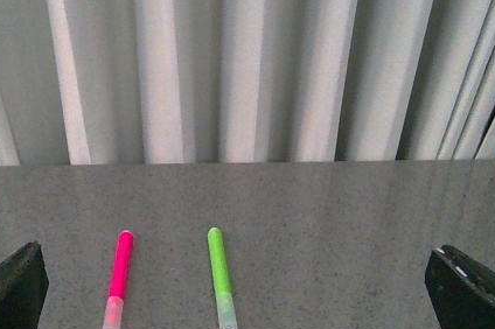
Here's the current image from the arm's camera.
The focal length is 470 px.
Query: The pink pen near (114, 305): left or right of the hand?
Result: left
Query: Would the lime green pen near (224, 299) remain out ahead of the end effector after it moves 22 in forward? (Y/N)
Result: N.
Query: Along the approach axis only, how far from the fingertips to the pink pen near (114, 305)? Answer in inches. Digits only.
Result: 8.9
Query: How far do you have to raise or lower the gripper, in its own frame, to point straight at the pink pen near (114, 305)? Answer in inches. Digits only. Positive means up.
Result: -10.5
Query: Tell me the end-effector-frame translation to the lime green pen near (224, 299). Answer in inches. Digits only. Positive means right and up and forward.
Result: [0.9, -10.4, 9.1]
